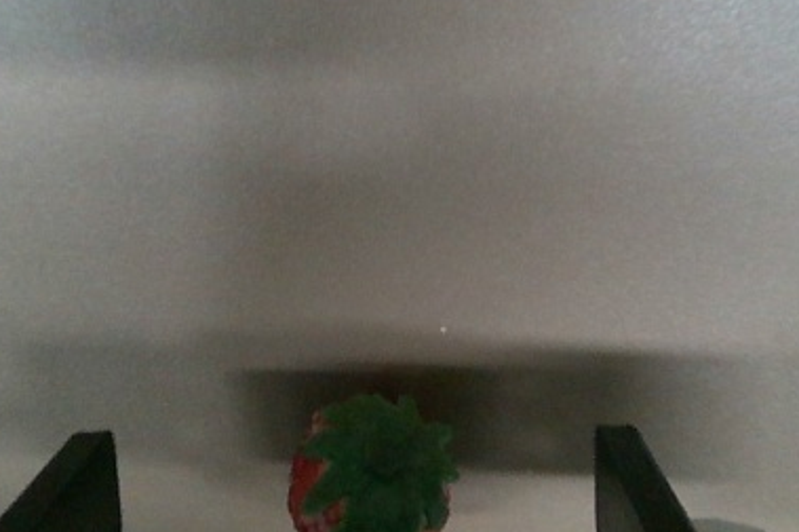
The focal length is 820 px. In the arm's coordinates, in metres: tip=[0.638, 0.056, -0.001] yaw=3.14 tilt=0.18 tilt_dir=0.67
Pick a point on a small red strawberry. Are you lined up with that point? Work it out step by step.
Small red strawberry: at (372, 473)
Where the gripper would land: (358, 446)
Offset right in the picture ≈ 0.006 m
Offset up in the picture ≈ 0.006 m, ignoring height (the point only appears below the landing spot because of the viewpoint)
Picture right, in the arm's axes = (cos(yaw), sin(yaw)) = (cos(3.14), sin(3.14)) = (-1.000, 0.002)
Picture up, in the arm's axes = (-sin(yaw), cos(yaw)) = (-0.002, -1.000)
Move = offset right × picture right + offset up × picture up = 0.006 × (-1.000, 0.002) + 0.006 × (-0.002, -1.000) = (-0.006, -0.006) m
New position = tip + move = (0.638, 0.056) + (-0.006, -0.006) = (0.632, 0.050) m
Distance to move = √((-0.006)² + (-0.006)²) = 0.008 m
Lined up (within 0.02 m)? 0.008 < 0.02, so yes
